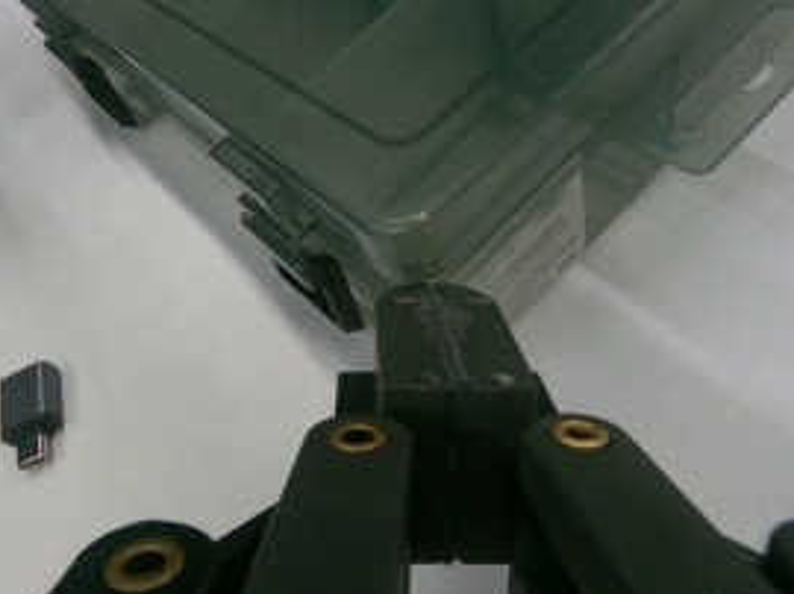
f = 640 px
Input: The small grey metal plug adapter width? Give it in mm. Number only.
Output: 16
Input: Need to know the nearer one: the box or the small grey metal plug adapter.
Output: box
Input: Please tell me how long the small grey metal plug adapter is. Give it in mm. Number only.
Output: 25
